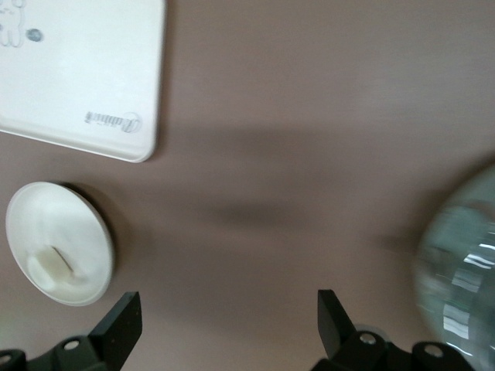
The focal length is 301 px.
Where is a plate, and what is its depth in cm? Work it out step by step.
Pixel: (76, 232)
Edges: (23, 187), (98, 298)
Size in pixels = √((98 − 23)² + (298 − 187)²) = 134 px
Actual size ≈ 20.6 cm
Distance = focal length × actual size ÷ size in pixels = 301 × 20.6 ÷ 134 = 46.3 cm
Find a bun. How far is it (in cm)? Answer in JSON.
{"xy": [53, 265], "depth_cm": 47.7}
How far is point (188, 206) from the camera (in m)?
0.394
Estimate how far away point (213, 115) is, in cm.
35.4
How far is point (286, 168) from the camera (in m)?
0.343
